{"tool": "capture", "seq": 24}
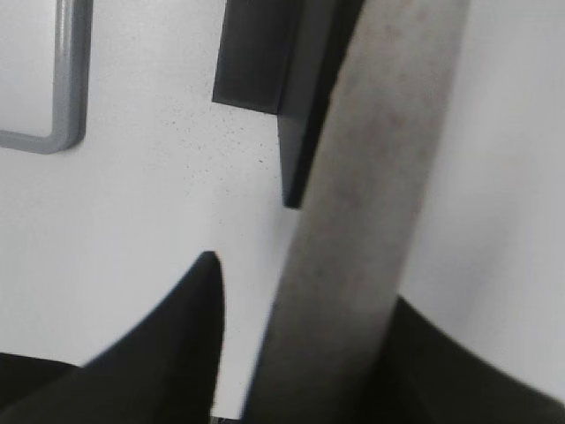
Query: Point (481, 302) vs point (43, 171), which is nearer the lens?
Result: Should be point (43, 171).
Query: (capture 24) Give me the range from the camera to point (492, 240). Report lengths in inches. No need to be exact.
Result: Point (492, 240) sits about 9 inches away.
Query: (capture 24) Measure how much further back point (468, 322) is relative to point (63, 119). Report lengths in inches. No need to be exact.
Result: I'd say 2 inches.
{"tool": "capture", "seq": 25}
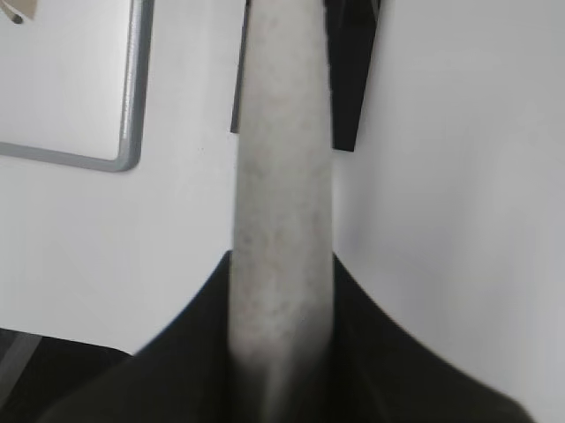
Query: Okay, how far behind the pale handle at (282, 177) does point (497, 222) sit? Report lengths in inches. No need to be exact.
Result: Close to 7 inches.
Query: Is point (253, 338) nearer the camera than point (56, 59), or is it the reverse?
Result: I'd say point (253, 338).
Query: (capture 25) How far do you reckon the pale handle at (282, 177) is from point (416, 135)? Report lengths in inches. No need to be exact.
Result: I get 8 inches.
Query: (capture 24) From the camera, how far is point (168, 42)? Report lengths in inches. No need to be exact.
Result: 7 inches, roughly.
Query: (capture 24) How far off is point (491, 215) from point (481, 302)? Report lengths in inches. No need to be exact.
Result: Around 2 inches, point to point.
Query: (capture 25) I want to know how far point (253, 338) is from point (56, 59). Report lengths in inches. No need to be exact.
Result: roughly 9 inches
